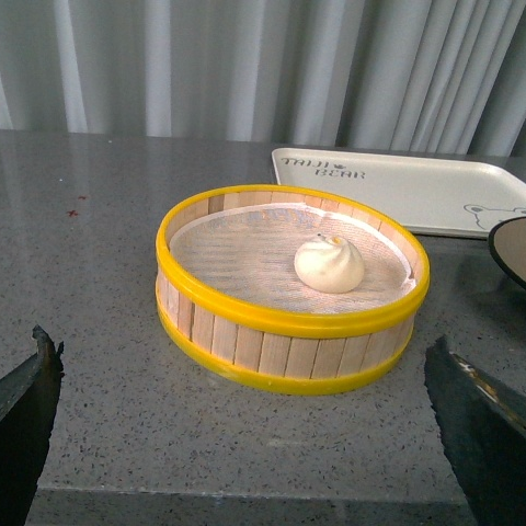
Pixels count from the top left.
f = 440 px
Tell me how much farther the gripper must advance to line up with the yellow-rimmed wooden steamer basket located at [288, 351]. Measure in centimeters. Around 13.8 cm forward.
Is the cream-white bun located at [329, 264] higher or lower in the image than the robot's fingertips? The cream-white bun located at [329, 264] is higher in the image.
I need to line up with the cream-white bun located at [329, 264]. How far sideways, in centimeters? Looks like 9.4 cm right.
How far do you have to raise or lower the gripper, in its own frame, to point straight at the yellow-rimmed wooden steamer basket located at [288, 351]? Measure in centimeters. Go 11.5 cm down.
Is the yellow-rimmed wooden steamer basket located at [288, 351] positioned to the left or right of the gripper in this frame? The answer is right.
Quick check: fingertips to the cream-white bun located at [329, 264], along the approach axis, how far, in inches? It's 8.9 in.
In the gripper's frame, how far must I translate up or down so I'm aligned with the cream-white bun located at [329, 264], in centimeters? Move 10.0 cm down.
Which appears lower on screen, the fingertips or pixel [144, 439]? Pixel [144, 439] is lower in the image.
